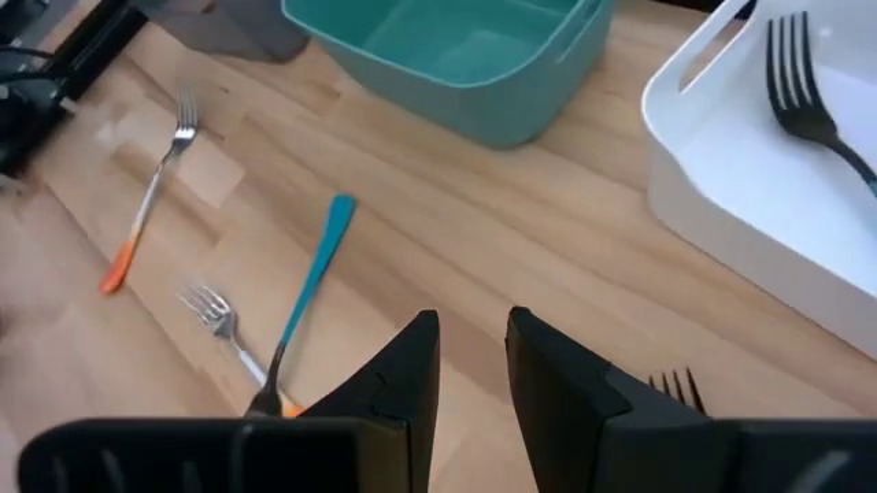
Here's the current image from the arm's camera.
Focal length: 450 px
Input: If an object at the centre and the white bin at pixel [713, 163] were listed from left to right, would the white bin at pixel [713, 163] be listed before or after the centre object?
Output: after
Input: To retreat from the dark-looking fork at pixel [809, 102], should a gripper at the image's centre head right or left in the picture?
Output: left
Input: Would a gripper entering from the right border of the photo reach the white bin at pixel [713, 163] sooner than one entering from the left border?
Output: yes
